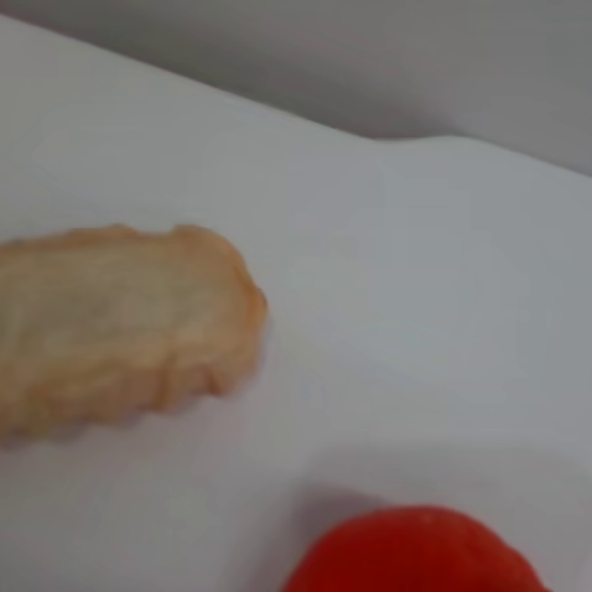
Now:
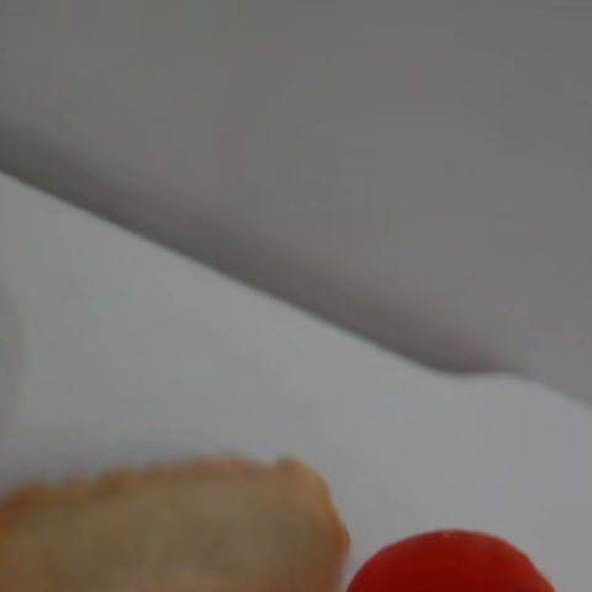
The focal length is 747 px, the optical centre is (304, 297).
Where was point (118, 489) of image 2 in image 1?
out of view
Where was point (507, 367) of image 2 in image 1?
[448, 128]
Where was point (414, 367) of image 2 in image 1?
[342, 135]
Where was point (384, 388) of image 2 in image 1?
[308, 159]
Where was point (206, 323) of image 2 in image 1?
[90, 99]
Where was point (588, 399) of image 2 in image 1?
[540, 155]
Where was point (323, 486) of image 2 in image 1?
[233, 253]
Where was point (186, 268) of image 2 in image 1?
[62, 39]
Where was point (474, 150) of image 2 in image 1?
out of view
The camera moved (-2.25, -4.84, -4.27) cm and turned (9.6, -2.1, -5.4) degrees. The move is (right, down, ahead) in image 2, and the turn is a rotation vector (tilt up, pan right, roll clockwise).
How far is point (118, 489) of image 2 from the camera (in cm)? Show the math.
Same point in image 1: out of view, so can't triangulate
Depth by eye ≈ 26.3 cm
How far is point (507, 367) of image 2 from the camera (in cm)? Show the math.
Same point in image 1: (448, 128)
Lens distortion: small
With the camera's turn undone = (448, 128) rotated by (-9.6, 2.1, 5.4) degrees = (482, 270)
Parallax in y = 270 − 367 = -97 px
Pixels from centre = 270 − 297 = -27 px
Depth = (focal length × move down − pixels from centre × move ahead) / parallax = (747 × (-4.84) − (-27) × (-4.27)) / (-97) = (-3615.48 − 115.29) / (-97) = -3730.77 / (-97) = 38.5 cm
